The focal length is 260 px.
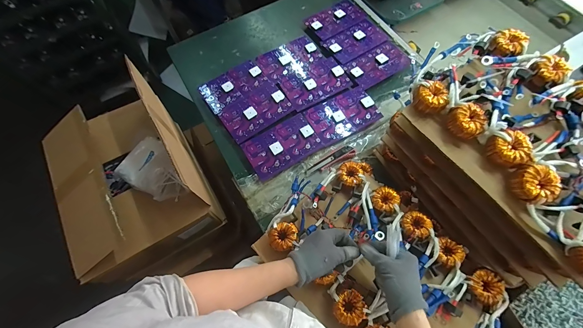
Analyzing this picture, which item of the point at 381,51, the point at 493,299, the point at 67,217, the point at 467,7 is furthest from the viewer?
the point at 467,7

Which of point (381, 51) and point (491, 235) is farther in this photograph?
point (381, 51)

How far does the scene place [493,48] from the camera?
520 millimetres

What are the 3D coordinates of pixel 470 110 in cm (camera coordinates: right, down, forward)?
(31.8, -9.5, 45.8)

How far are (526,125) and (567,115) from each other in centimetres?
6.1

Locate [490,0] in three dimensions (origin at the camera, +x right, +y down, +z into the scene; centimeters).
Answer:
(78.7, -64.7, 101.8)

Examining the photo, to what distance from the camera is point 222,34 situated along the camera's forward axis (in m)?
0.934

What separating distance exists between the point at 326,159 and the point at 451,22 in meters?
0.804

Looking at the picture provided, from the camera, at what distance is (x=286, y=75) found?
815 millimetres

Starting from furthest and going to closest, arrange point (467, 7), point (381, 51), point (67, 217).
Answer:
point (467, 7)
point (381, 51)
point (67, 217)

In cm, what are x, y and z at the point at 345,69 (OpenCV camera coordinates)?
(16.9, -29.9, 81.5)

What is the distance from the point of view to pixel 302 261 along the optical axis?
0.424 meters

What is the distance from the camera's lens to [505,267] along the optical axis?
0.512m

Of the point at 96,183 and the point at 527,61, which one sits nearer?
the point at 527,61

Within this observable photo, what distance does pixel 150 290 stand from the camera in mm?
343

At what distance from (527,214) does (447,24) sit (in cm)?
88.5

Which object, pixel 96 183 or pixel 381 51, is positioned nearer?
pixel 96 183

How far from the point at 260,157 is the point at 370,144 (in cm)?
31.7

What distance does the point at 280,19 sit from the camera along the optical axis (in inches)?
37.31

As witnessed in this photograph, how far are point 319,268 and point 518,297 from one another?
47.2cm

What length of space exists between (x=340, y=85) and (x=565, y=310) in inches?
29.14

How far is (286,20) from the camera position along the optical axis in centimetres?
94.0

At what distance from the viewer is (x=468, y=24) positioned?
991 millimetres
